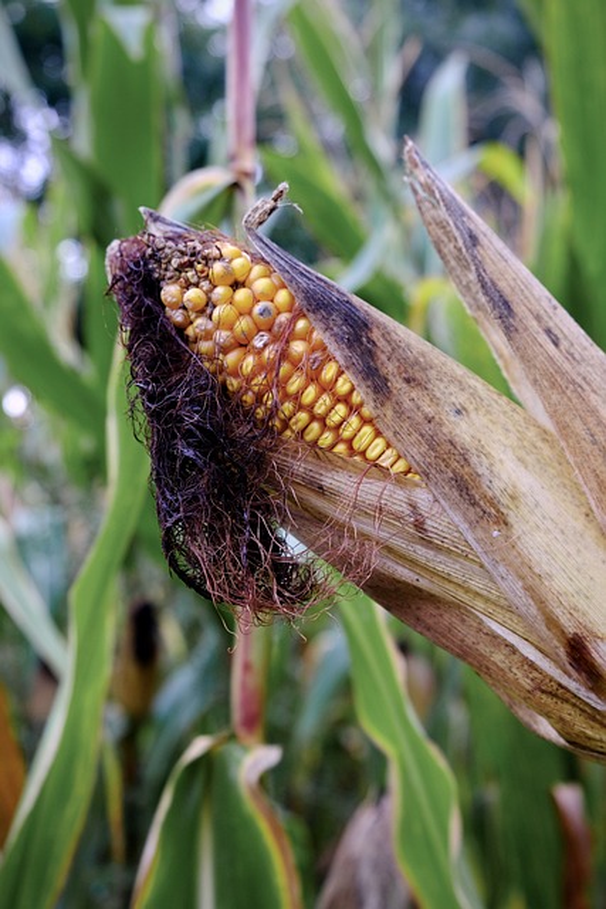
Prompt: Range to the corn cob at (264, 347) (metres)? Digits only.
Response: 0.374

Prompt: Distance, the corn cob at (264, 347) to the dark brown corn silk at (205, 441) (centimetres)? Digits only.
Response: 3.2

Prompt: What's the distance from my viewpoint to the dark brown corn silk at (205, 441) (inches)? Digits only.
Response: 15.0

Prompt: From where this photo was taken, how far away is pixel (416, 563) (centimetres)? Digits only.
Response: 38.6

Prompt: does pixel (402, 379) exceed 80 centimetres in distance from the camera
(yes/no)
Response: no

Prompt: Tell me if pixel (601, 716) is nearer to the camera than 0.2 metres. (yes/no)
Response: no

